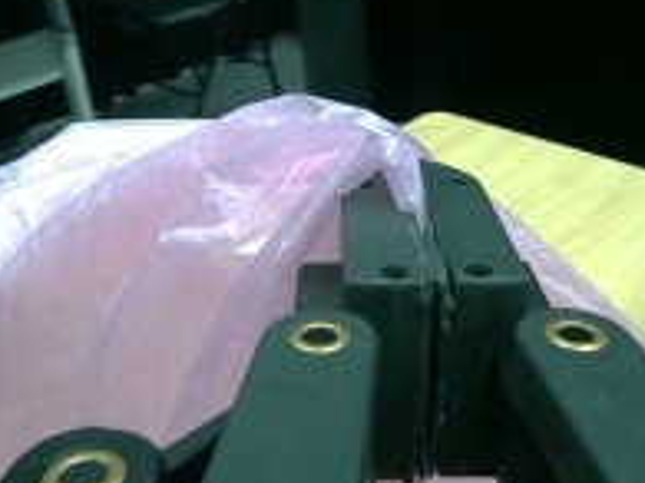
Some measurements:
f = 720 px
Compared with the spot at pixel (527, 104), is the spot at pixel (8, 133) closer to the camera?
Options: No | Yes
=> No
Depth estimate for the spot at pixel (537, 388), please. In feet, please.
=> 0.2 feet
distance from camera to the spot at pixel (454, 14)?
Options: 4.9 feet | 2.7 feet | 9.1 feet
=> 4.9 feet
Are the camera and the spot at pixel (630, 385) separated by more than 0.3 feet?
Options: No | Yes
=> No
depth check: the spot at pixel (61, 18) beyond the spot at pixel (554, 335)?
Options: No | Yes
=> Yes
